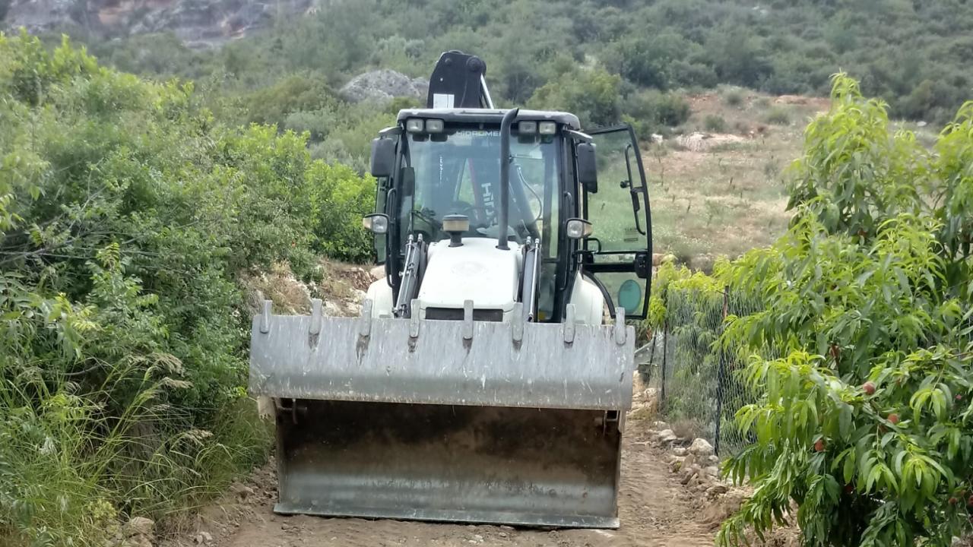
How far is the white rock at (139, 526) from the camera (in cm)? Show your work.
Opposite edges: (124, 527), (155, 525)
Real size ≈ 16.2 cm
Apparent size = √((155 − 124)² + (527 − 525)²) = 31 px
Focal length ≈ 990 px
Depth = focal length × real size / apparent size = 990 × 16.2 / 31 = 517.4 cm
